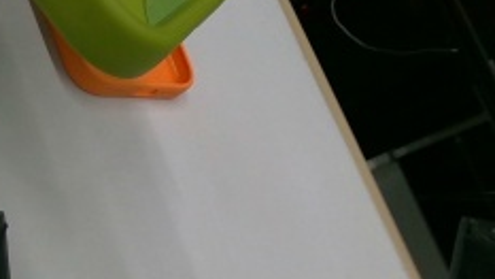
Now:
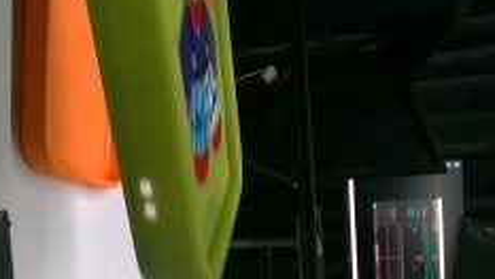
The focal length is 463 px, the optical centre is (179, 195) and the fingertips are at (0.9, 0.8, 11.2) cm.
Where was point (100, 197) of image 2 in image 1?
[180, 104]
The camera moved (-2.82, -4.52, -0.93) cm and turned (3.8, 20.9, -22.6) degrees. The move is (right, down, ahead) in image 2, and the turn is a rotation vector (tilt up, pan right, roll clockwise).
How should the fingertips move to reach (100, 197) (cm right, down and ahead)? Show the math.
Same point in image 1: (180, 104)
Lens distortion: small
Corrected for the turn = (180, 104) rotated by (-3.8, -20.9, 22.6) degrees = (41, 105)
Disparity in y = 105 - 197 = -92 px
Pixels from centre = 105 - 195 = -90 px
Depth = (focal length * move down - pixels from centre * move ahead) / disparity = (463 * (-4.52) - (-90) * (-0.93)) / (-92) = (-2092.76 - 83.7) / (-92) = -2176.46 / (-92) = 23.7 cm
Right of the camera = (x - centre x) * depth / focal length = (100 - 179) * 23.7 / 463 = -4.0 cm
Down from the camera = (y - centre y) * depth / focal length = (197 - 195) * 23.7 / 463 = 0.1 cm
Offset = (right, down, depth) - fingertips = (-4.0, 0.1, 23.7) - (0.9, 0.8, 11.2) = (-4.9, -0.7, 12.5) cm
Would the fingertips close on that exact spot? no
